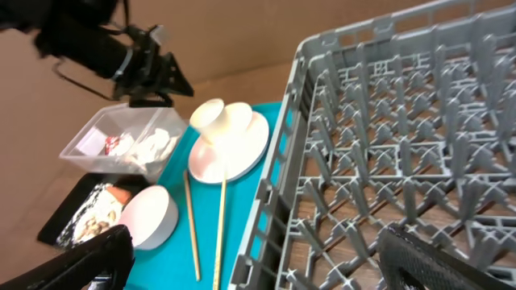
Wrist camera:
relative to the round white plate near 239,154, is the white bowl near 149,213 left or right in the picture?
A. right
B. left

B.

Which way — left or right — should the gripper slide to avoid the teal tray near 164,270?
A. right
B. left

A.

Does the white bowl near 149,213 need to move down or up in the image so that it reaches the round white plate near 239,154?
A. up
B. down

A.

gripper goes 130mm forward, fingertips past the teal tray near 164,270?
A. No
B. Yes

A.

